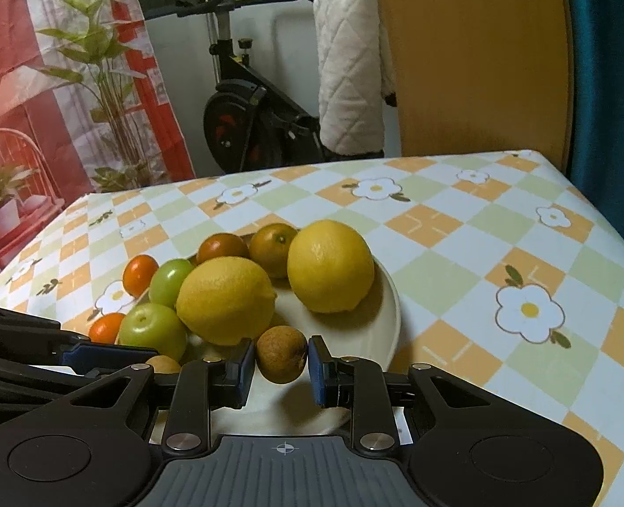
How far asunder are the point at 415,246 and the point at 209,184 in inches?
13.01

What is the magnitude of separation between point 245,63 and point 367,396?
1.272 metres

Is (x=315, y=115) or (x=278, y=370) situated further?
(x=315, y=115)

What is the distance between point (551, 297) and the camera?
19.6 centimetres

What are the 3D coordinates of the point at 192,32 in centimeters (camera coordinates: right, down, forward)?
(-54.9, -108.4, 126.3)

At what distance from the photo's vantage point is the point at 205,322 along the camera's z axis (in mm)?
182

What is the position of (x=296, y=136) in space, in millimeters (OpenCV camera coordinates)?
(-40, -334, 897)

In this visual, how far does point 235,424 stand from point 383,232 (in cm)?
20.6

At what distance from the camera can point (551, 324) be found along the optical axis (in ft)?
0.588

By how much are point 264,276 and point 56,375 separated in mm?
130

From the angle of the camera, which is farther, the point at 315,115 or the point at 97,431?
the point at 315,115

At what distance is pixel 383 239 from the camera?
28.7 centimetres

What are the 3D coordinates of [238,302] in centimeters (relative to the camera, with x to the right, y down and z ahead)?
(-4.1, 2.8, 18.1)

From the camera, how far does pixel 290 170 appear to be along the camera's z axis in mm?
459

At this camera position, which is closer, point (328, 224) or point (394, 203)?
point (328, 224)

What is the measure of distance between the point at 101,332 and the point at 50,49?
3.354ft

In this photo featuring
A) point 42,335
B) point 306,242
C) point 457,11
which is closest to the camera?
point 42,335

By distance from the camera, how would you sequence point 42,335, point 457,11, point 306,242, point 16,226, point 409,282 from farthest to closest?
point 16,226
point 457,11
point 409,282
point 306,242
point 42,335

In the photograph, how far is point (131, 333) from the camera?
0.183m

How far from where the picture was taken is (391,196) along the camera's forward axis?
1.134 feet

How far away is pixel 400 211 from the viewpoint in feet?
1.049

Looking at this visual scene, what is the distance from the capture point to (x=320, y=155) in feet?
3.516

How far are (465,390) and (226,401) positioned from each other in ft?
0.230
